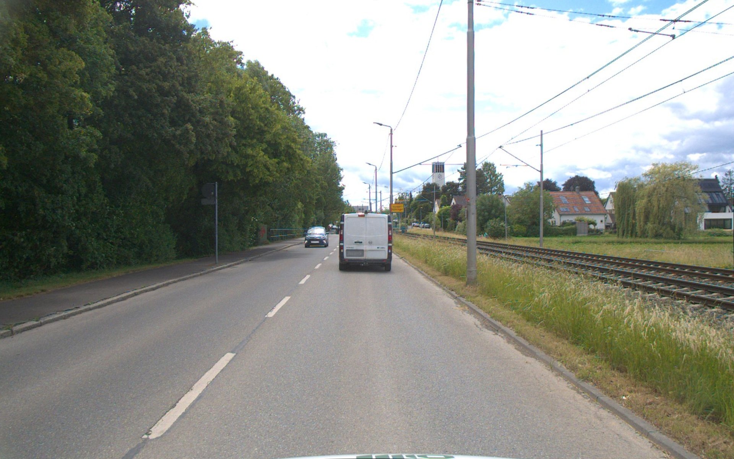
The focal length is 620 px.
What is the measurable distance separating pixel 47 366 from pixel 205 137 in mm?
15742

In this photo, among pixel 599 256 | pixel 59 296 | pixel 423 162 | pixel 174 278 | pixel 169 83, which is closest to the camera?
pixel 59 296

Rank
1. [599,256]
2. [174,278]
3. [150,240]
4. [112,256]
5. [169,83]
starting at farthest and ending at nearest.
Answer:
[599,256], [150,240], [112,256], [169,83], [174,278]

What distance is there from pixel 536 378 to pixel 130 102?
16.2 meters

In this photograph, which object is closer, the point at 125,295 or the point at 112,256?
the point at 125,295

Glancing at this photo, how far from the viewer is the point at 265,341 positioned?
8.33 metres

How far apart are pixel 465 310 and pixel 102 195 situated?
1358 cm

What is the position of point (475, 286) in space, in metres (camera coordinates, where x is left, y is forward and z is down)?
(-2.35, 14.11, 1.31)

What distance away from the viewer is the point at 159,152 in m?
24.2

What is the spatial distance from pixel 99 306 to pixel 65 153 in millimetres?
4745

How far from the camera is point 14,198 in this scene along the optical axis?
53.1 feet

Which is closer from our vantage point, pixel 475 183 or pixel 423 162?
pixel 475 183

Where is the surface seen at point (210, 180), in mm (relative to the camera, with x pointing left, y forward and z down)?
(8162, 31014, -2166)

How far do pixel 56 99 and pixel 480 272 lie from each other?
9.50 metres

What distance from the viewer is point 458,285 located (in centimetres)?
1498

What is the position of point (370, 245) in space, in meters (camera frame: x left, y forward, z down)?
(0.08, 20.47, 0.62)

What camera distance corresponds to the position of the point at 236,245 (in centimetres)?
3788

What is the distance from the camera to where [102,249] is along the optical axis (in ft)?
67.7

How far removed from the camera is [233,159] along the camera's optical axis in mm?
29459

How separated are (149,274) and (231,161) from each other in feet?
33.6

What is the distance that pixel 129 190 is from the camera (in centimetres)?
2214

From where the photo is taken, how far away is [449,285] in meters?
15.6

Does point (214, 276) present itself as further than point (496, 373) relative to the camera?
Yes
